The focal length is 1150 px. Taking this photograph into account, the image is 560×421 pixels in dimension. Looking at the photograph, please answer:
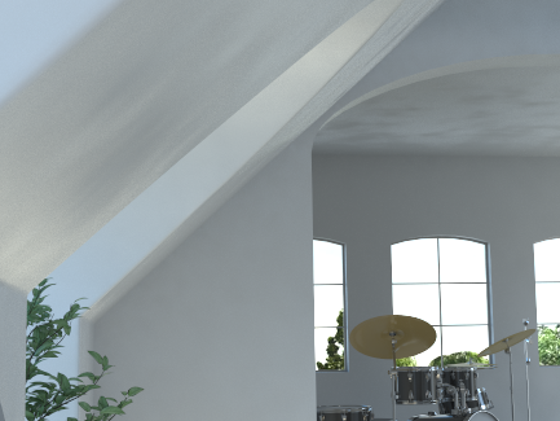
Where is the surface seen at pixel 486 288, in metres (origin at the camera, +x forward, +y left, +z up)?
(10.91, -1.97, -0.74)

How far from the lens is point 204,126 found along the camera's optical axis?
2.22 meters

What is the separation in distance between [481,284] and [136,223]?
724cm

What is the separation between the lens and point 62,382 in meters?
3.52

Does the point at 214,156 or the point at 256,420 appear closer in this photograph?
the point at 214,156

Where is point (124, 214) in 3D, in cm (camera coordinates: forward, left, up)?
(412, 55, -1)

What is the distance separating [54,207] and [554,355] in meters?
9.82

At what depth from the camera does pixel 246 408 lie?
5.32 m

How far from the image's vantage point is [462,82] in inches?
307

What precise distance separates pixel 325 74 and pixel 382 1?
1.52 ft

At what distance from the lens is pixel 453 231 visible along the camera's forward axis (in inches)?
427

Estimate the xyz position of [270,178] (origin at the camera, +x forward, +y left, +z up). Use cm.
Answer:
(545, 4, 15)

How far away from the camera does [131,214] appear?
4.12 meters

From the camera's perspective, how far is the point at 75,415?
409 centimetres

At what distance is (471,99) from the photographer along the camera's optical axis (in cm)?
834

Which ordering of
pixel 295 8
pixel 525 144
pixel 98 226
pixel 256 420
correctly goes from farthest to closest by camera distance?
pixel 525 144, pixel 256 420, pixel 98 226, pixel 295 8

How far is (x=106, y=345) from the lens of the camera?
5.28m

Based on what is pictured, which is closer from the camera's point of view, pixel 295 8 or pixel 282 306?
pixel 295 8

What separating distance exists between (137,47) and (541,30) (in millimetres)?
4794

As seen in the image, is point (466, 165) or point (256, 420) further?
point (466, 165)

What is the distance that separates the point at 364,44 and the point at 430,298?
24.0 feet

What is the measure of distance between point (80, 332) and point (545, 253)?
762 centimetres

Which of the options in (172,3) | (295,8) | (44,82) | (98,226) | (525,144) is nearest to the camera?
(44,82)
